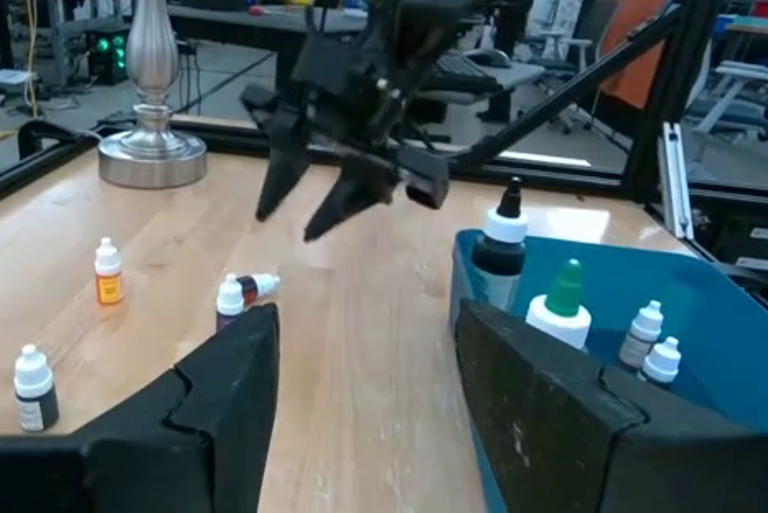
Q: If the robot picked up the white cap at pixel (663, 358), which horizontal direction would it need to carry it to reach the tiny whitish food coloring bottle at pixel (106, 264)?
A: left
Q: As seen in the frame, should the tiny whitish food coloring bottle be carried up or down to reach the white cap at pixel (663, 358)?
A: down
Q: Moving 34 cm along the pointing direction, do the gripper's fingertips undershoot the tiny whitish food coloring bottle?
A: nope
